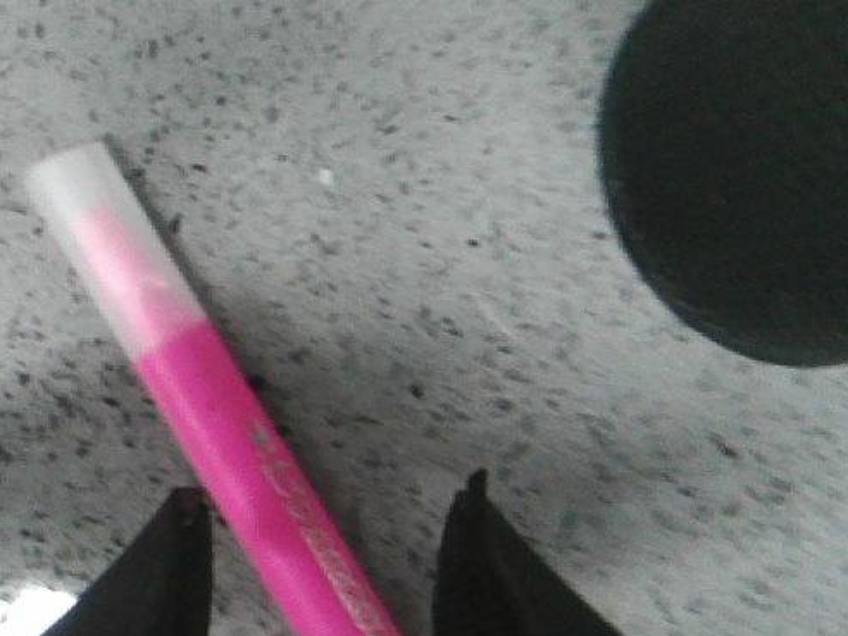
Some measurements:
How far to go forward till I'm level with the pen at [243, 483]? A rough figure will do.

Around 1 in to go.

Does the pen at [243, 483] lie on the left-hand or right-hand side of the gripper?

It's left for the pen at [243, 483].

